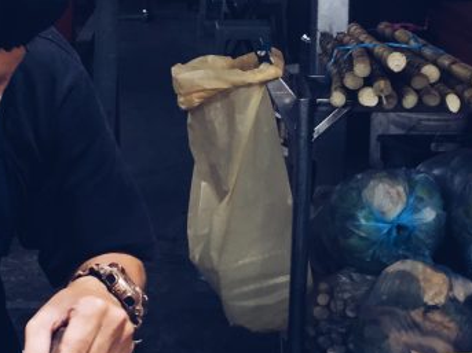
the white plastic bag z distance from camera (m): 2.64
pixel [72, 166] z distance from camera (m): 1.26
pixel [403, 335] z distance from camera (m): 2.33
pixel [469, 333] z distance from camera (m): 2.35
